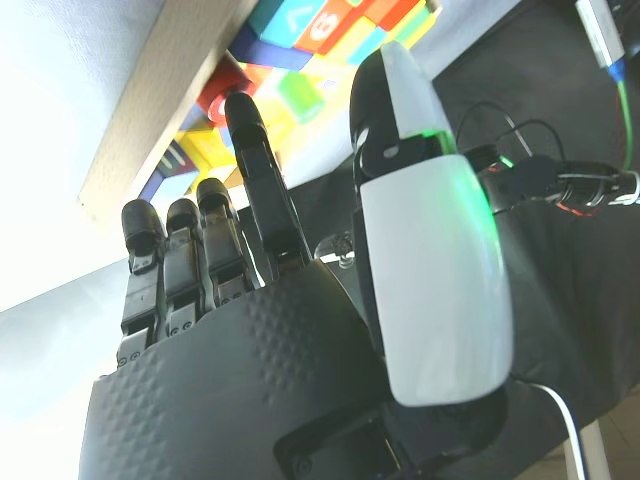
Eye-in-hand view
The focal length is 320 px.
Operator: How far is the surface at (108, 228) from where the picture was taken?
Robot: 18.0 centimeters.
